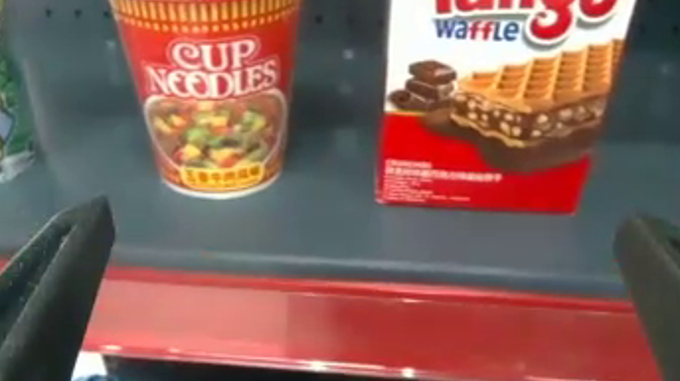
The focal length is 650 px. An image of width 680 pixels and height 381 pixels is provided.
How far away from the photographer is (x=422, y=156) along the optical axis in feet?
1.002

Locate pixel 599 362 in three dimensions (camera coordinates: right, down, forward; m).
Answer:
(0.111, 0.073, 0.272)

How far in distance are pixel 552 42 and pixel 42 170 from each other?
258mm

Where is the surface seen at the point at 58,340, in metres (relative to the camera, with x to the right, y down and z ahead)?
(-0.045, 0.024, 0.100)

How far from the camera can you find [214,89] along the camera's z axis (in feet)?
0.942

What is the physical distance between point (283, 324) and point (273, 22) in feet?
0.423

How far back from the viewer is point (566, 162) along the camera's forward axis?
0.304m

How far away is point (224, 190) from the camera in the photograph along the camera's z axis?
31.9 centimetres

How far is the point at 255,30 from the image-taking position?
27.9 cm

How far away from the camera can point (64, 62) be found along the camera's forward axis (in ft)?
1.525

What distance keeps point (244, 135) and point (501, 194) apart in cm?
12.4

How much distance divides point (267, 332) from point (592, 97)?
0.173m

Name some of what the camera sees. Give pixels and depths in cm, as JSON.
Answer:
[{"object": "shelf", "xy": [271, 224], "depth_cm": 30.2}, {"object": "red noodle cup", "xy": [206, 68], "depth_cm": 28.1}]

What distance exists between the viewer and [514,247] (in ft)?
0.966

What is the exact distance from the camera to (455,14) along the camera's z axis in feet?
0.891
